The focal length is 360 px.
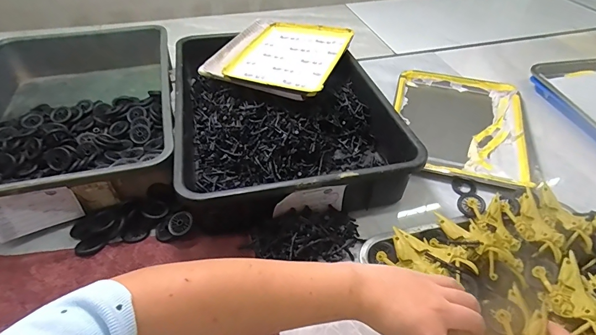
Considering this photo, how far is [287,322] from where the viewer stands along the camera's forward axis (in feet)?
1.055

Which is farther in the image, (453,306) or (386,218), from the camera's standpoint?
(386,218)

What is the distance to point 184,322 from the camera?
283mm

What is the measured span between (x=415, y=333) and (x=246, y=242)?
0.269m

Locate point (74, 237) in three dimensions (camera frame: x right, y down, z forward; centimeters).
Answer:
(-33.5, 10.5, 54.0)

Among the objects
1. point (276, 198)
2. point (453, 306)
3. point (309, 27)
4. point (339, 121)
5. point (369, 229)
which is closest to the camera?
point (453, 306)

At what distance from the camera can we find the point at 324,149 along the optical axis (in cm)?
65.1

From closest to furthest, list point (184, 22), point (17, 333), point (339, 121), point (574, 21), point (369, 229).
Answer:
1. point (17, 333)
2. point (369, 229)
3. point (339, 121)
4. point (184, 22)
5. point (574, 21)

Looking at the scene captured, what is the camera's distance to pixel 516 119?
0.747m

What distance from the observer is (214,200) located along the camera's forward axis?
47.8 cm

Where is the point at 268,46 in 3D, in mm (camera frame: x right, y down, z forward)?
(-65, -264, 786)

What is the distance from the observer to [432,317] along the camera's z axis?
13.15 inches

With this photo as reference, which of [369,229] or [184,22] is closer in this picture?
[369,229]

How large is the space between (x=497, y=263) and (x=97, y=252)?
21.17 inches

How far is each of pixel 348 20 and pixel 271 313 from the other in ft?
3.442

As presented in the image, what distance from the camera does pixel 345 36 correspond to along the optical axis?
0.776m

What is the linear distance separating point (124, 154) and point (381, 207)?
45.4 cm

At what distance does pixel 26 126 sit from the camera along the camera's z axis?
2.402ft

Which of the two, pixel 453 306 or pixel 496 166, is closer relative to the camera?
pixel 453 306

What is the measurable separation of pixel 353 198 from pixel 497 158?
1.046ft

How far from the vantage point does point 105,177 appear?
1.676 feet

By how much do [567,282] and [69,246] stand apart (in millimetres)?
645

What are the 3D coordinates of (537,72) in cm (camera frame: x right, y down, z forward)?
(56.0, -22.3, 84.2)
